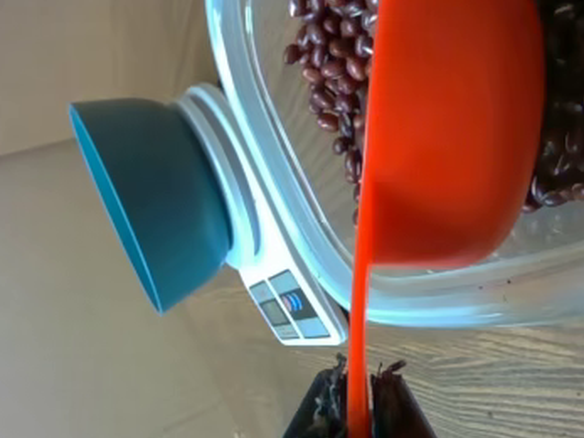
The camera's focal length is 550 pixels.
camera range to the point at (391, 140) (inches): 3.6
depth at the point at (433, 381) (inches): 11.9
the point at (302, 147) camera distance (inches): 7.2
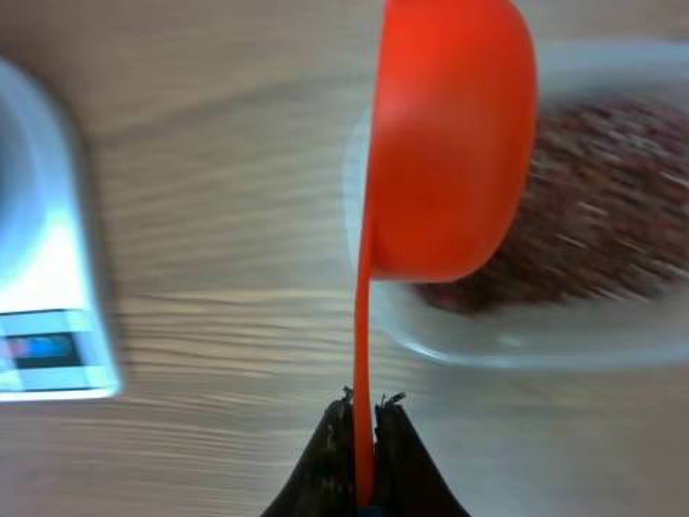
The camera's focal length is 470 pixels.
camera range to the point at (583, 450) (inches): 9.9
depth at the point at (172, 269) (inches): 11.6
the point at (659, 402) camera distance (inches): 9.3
